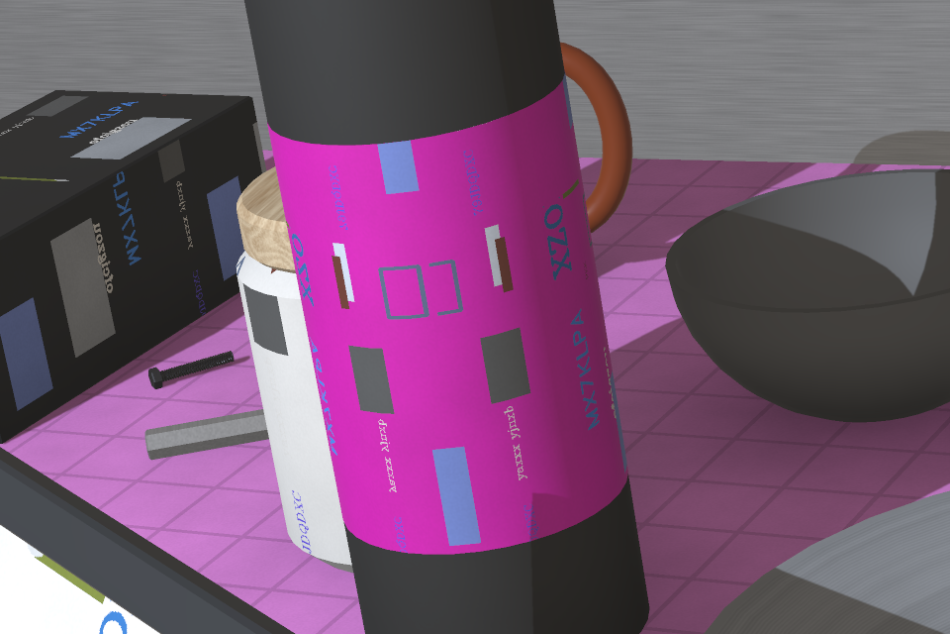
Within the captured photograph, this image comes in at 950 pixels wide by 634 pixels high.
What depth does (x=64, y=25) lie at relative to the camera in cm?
157.3

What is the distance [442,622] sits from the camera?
0.875 metres

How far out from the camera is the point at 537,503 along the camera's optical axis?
2.834 feet

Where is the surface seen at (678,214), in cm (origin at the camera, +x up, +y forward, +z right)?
(3.6, 120.4, 7.2)

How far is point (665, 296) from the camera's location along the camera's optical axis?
1.129 meters

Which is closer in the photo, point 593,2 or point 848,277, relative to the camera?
point 848,277

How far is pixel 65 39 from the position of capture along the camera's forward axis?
1576 mm

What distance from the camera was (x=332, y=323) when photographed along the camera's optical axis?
85.8cm

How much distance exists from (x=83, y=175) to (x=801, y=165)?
0.264m

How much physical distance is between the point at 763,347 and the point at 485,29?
187 millimetres

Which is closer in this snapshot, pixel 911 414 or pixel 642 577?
pixel 642 577

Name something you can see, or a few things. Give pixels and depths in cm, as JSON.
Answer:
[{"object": "bolt", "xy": [187, 369], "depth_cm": 112.7}]

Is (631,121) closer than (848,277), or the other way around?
(848,277)

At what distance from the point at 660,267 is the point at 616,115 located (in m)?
0.066

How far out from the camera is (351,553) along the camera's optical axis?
0.896 m

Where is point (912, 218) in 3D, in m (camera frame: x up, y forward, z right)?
(0.031, 1.061, 0.136)

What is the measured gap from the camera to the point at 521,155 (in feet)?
2.749

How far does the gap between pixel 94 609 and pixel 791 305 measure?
21.63 inches
